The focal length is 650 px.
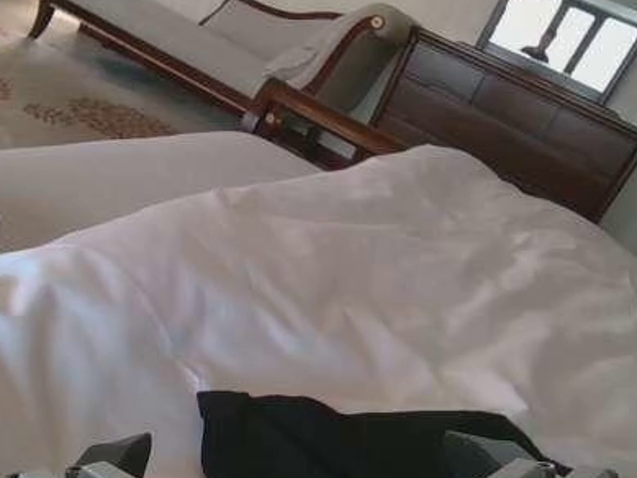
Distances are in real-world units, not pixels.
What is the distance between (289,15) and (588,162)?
1.695m

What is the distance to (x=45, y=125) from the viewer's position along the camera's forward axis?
2330mm

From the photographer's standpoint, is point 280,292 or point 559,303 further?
point 559,303

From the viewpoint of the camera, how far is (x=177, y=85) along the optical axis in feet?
11.791

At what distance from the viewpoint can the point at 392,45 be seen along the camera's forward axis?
300.2 cm

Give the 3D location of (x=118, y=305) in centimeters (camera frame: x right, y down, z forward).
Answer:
(-11.2, 3.7, 35.3)

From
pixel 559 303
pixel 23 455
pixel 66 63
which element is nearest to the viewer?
pixel 23 455

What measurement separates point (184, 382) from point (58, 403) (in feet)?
0.274

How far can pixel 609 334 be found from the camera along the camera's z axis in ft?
2.602

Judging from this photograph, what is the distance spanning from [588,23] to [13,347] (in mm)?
3324

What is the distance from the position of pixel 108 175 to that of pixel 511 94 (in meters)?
2.251

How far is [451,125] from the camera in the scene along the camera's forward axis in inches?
118.43

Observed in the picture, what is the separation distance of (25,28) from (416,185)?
3074mm

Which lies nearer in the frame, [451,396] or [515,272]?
[451,396]

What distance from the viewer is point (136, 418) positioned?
12.75 inches

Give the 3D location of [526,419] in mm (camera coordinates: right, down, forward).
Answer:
(145, 127, 456)

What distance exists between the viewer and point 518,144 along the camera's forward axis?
2.923 metres

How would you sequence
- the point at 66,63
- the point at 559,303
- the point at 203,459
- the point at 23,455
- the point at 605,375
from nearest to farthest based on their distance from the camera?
the point at 23,455
the point at 203,459
the point at 605,375
the point at 559,303
the point at 66,63

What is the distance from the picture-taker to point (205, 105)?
11.585ft

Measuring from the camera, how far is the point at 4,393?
26.7 centimetres

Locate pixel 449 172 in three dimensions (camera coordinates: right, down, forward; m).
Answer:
(0.262, -0.132, 1.352)

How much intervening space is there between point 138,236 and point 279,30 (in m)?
3.283
